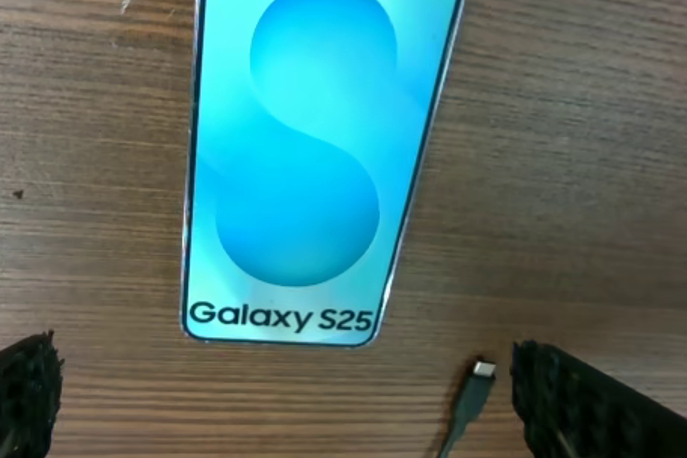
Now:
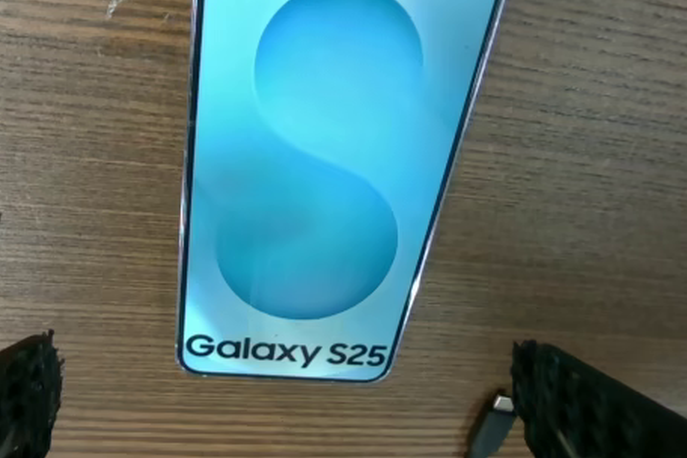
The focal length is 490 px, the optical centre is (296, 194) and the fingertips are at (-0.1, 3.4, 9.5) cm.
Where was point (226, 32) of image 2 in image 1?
[225, 25]
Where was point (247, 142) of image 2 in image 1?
[245, 122]
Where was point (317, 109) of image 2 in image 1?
[305, 91]
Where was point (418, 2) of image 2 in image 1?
out of view
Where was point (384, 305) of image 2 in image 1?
[369, 271]
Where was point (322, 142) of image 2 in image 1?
[311, 121]
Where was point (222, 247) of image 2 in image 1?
[222, 219]
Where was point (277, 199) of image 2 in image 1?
[272, 173]
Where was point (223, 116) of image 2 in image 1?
[224, 100]
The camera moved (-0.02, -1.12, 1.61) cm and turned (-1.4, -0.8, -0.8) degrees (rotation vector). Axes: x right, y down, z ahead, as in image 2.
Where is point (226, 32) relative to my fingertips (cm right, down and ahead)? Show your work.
Match in image 1: (225, 25)
Lens distortion: small
With the camera's turn undone = (225, 25) rotated by (1.4, 0.8, 0.8) degrees = (234, 11)
Parallax in y = 11 - 32 = -21 px
Pixels from centre = 11 - 194 = -183 px
Depth = (focal length * move down - pixels from centre * move ahead) / parallax = (490 * (-1.12) - (-183) * 1.61) / (-21) = (-548.8 - (-294.63)) / (-21) = -254.17 / (-21) = 12.1 cm
Right of the camera = (x - centre x) * depth / focal length = (226 - 296) * 12.1 / 490 = -1.7 cm
Down from the camera = (y - centre y) * depth / focal length = (32 - 194) * 12.1 / 490 = -4.0 cm
Offset = (right, down, depth) - fingertips = (-1.7, -4.0, 12.1) - (-0.1, 3.4, 9.5) = (-1.6, -7.4, 2.6) cm
Would closing now pinch that exact spot? no
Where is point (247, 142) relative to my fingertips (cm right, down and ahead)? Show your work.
Match in image 1: (245, 122)
Lens distortion: small
With the camera's turn undone = (245, 122) rotated by (1.4, 0.8, 0.8) degrees = (253, 109)
Parallax in y = 109 - 142 = -33 px
Pixels from centre = 109 - 194 = -85 px
Depth = (focal length * move down - pixels from centre * move ahead) / parallax = (490 * (-1.12) - (-85) * 1.61) / (-33) = (-548.8 - (-136.85)) / (-33) = -411.95 / (-33) = 12.5 cm
Right of the camera = (x - centre x) * depth / focal length = (247 - 296) * 12.5 / 490 = -1.2 cm
Down from the camera = (y - centre y) * depth / focal length = (142 - 194) * 12.5 / 490 = -1.3 cm
Offset = (right, down, depth) - fingertips = (-1.2, -1.3, 12.5) - (-0.1, 3.4, 9.5) = (-1.1, -4.7, 3.0) cm
Would closing now pinch that exact spot? no
